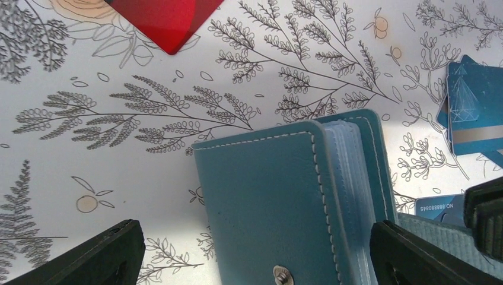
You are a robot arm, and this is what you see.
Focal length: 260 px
- If I want to set a napkin beside the red credit card at (168, 20) on the side facing the blue card at (441, 209), which side of the red credit card at (168, 20) is that in the image, left or right?
- Right
- Which side of the blue card at (441, 209) would you tap to send it toward the middle of the picture, right or left?
- Right
- If you crop this photo from the bottom edge upward, is the blue card at (441, 209) the last of the two to be cut away, compared with the red credit card at (168, 20)?
- No
- In photo terms, if a rope tied to the red credit card at (168, 20) is pulled leftwards, does the red credit card at (168, 20) move away from the centre or toward the centre?
- Away from the centre
